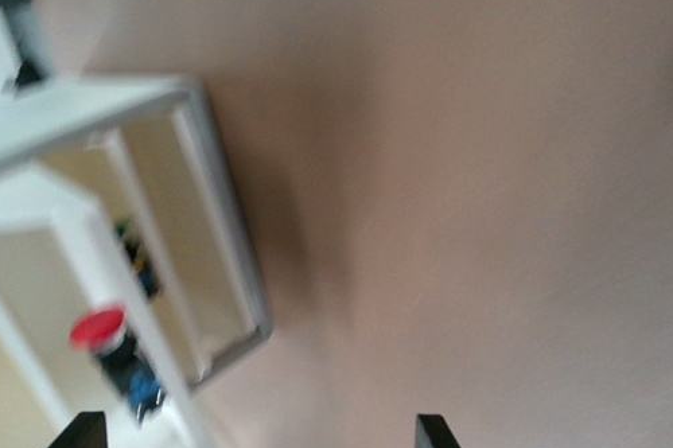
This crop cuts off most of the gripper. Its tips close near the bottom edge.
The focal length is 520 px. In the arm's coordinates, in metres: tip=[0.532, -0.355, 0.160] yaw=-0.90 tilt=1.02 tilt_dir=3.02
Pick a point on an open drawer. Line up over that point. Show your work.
Open drawer: pixel (211, 241)
Spot straight below the gripper: (538, 219)
Gap right in the image: about -0.285 m
Gap up in the image: about -0.192 m
Image right, in the arm's axes = (cos(yaw), sin(yaw)) = (cos(-0.90), sin(-0.90)) = (0.622, -0.783)
Image up, in the arm's axes = (-sin(yaw), cos(yaw)) = (0.783, 0.622)
Move = gap right * image right + gap up * image up = -0.285 * (0.622, -0.783) + (-0.192) * (0.783, 0.622) = (-0.328, 0.104) m
New position = tip + move = (0.532, -0.355) + (-0.328, 0.104) = (0.204, -0.251) m
Length of the move = sqrt((-0.328)^2 + 0.104^2) = 0.344 m
Lined up before moving (within 0.02 m)? 0.344 >= 0.02, so no
